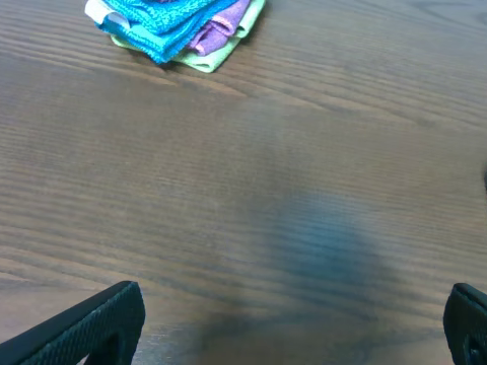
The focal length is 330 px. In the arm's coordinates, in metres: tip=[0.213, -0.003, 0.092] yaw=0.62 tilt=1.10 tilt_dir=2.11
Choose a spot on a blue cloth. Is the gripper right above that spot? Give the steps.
Blue cloth: at (161, 46)
Where the gripper would land: (260, 357)
Gap right in the picture ~ -0.095 m
Gap up in the picture ~ 0.211 m
Picture right, in the arm's axes = (cos(yaw), sin(yaw)) = (cos(0.62), sin(0.62)) = (0.814, 0.581)
Picture up, in the arm's axes = (-sin(yaw), cos(yaw)) = (-0.581, 0.814)
Move = gap right * picture right + gap up * picture up = -0.095 * (0.814, 0.581) + 0.211 * (-0.581, 0.814) = (-0.200, 0.117) m
New position = tip + move = (0.213, -0.003) + (-0.200, 0.117) = (0.013, 0.114) m
Length of the move = sqrt((-0.200)**2 + 0.117**2) = 0.232 m
Lined up (within 0.02 m)? 0.232 >= 0.02, so no
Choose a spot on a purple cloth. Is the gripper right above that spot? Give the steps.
Purple cloth: at (209, 41)
Where the gripper would land: (260, 357)
Gap right in the picture ~ -0.063 m
Gap up in the picture ~ 0.247 m
Picture right, in the arm's axes = (cos(yaw), sin(yaw)) = (cos(0.62), sin(0.62)) = (0.814, 0.581)
Picture up, in the arm's axes = (-sin(yaw), cos(yaw)) = (-0.581, 0.814)
Move = gap right * picture right + gap up * picture up = -0.063 * (0.814, 0.581) + 0.247 * (-0.581, 0.814) = (-0.195, 0.164) m
New position = tip + move = (0.213, -0.003) + (-0.195, 0.164) = (0.018, 0.161) m
Length of the move = sqrt((-0.195)**2 + 0.164**2) = 0.255 m
Lined up (within 0.02 m)? 0.255 >= 0.02, so no
